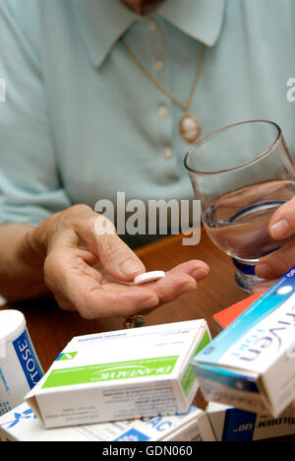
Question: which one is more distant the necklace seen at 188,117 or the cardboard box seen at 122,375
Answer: The necklace.

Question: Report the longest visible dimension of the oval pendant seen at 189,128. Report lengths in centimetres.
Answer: 3.1 cm.

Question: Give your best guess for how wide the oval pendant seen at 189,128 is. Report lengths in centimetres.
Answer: 2.1 cm.

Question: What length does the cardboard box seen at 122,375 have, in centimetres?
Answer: 11.8 cm.

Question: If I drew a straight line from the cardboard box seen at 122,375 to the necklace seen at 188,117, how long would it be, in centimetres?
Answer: 37.5 cm.

